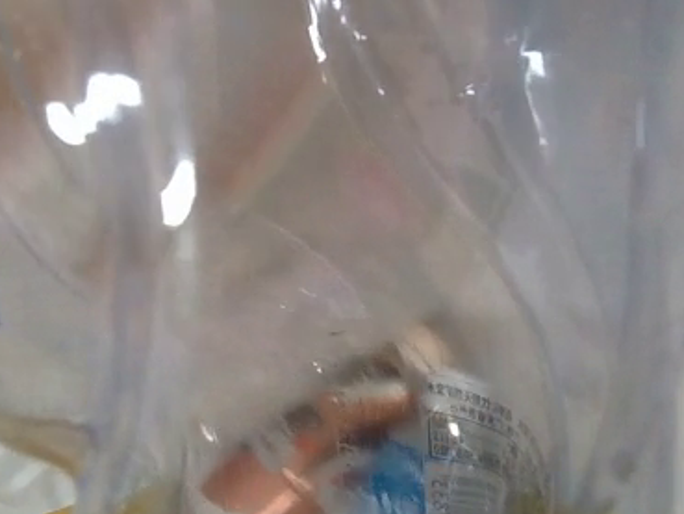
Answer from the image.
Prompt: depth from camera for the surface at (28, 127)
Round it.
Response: 31cm

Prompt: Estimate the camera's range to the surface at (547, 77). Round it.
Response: 28cm

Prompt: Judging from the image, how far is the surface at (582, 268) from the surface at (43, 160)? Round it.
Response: 22cm

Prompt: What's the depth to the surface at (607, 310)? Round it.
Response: 26cm

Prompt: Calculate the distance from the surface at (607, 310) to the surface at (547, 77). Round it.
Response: 9cm

